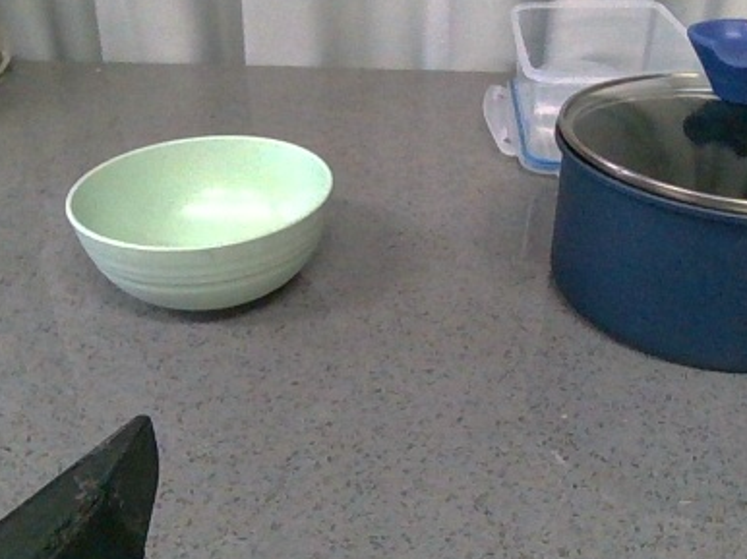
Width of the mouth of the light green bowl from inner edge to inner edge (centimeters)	13
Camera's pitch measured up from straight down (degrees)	58
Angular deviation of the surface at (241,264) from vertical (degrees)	12
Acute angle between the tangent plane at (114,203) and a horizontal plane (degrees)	65
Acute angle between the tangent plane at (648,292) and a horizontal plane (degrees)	87
